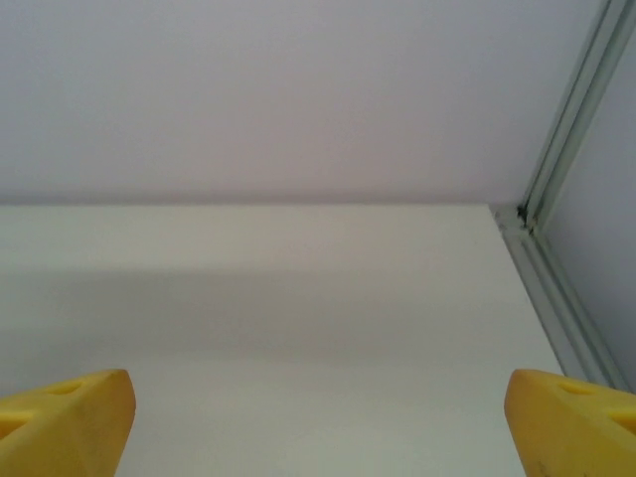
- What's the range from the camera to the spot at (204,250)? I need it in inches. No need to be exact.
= 22
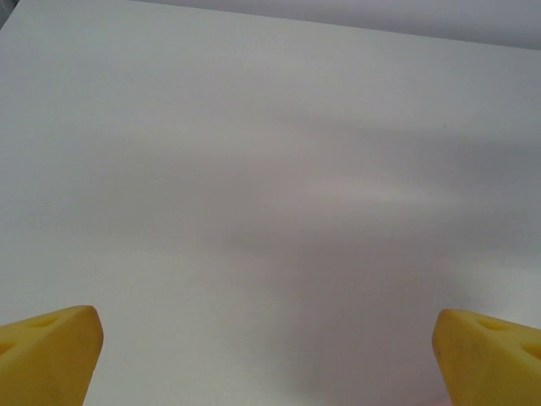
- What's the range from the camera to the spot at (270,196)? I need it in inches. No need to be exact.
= 14
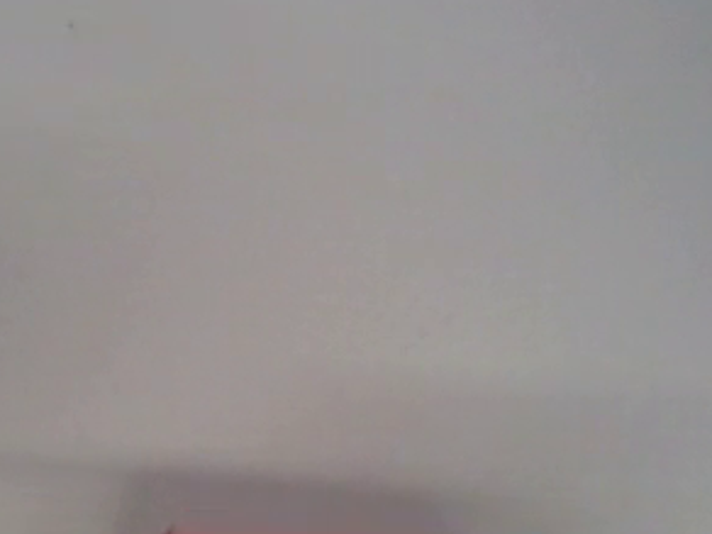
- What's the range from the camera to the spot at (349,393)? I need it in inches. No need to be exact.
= 15
